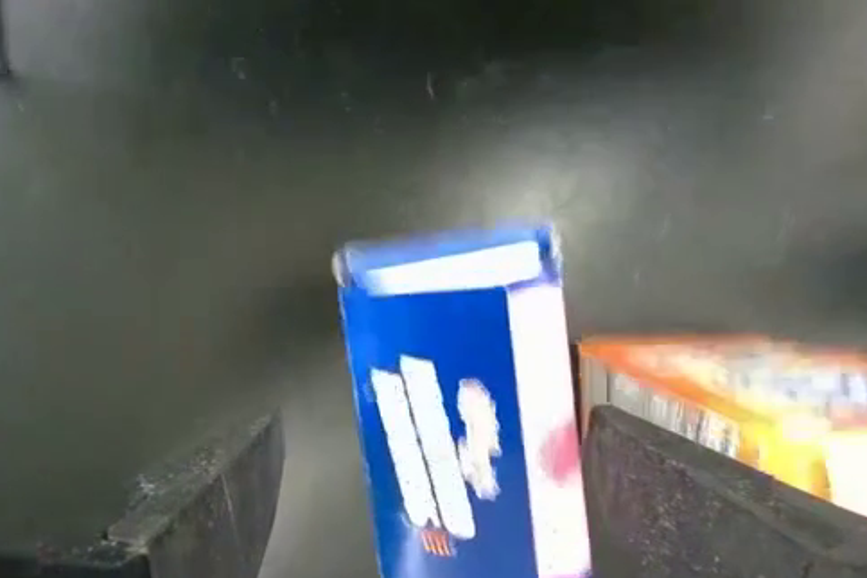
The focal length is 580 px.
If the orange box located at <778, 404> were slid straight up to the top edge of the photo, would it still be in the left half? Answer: no
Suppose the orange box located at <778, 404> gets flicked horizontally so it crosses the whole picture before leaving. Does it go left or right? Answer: left
